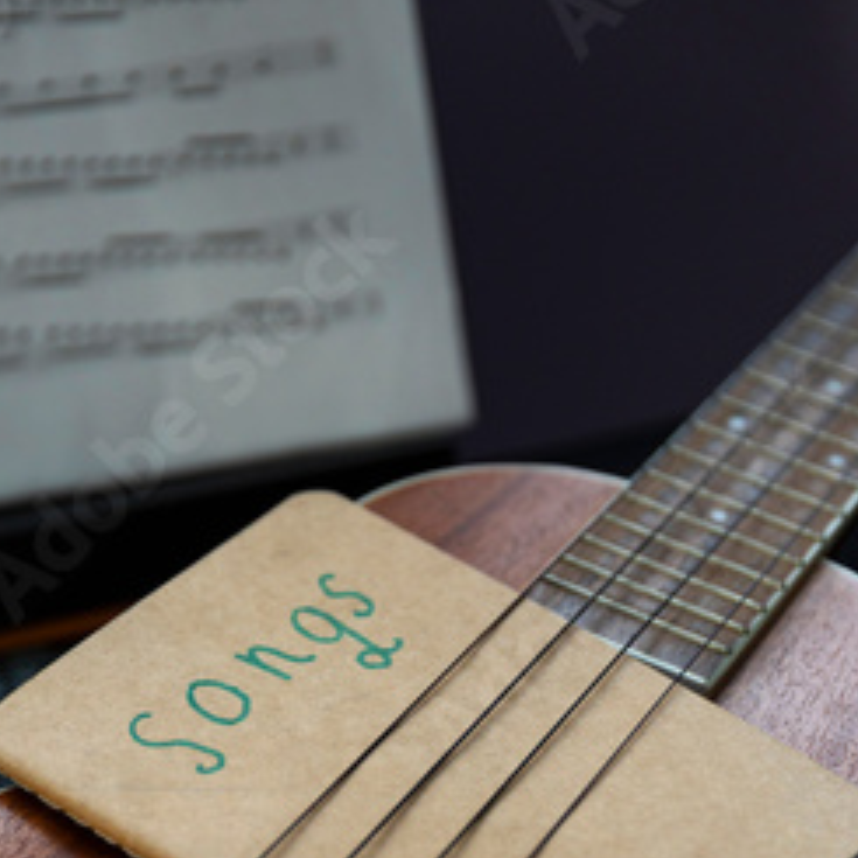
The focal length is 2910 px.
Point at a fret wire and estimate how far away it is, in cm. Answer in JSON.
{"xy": [663, 569], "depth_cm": 59.5}
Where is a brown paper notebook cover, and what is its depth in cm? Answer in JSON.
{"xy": [334, 684], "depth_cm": 56.2}
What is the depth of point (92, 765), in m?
0.548
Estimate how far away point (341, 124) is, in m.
0.656
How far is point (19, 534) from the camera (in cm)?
65.9
